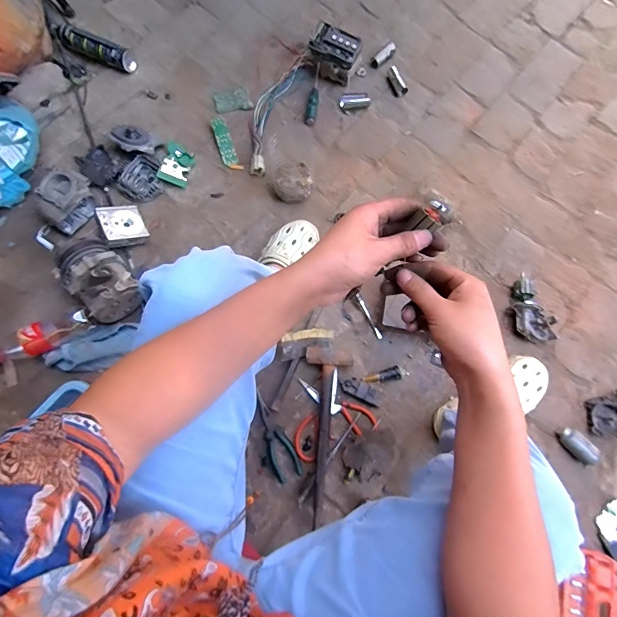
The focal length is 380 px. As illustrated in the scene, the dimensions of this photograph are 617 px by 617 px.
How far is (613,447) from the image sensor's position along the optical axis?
785mm

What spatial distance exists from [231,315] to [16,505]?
183 millimetres

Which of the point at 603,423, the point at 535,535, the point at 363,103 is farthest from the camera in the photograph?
the point at 363,103

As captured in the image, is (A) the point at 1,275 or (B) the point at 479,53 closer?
(A) the point at 1,275

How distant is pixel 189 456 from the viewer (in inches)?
15.81

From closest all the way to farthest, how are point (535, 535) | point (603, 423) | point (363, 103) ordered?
point (535, 535)
point (603, 423)
point (363, 103)

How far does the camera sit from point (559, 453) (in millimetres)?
773

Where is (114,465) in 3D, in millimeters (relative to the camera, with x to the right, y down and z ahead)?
(-152, 122, 294)

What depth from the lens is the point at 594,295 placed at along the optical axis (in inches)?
34.22

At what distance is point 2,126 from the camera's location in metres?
0.820

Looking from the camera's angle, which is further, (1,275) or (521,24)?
(521,24)

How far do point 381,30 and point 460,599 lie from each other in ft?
3.971

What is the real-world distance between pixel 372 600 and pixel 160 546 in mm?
224

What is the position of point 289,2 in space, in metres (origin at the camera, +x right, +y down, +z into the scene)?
(-0.053, -0.838, 1.034)

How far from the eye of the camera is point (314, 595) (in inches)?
16.47

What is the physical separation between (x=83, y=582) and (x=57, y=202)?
0.819 metres

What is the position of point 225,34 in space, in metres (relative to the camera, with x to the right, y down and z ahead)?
(-0.223, -0.735, 1.010)

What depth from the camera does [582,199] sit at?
932mm

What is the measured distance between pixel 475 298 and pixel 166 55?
105.8 cm

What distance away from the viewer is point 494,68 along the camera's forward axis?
3.229ft

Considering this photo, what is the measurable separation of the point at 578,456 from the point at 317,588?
63.1cm

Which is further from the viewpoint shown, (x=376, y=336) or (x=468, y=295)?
(x=376, y=336)

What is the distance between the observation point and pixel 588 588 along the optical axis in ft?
2.351
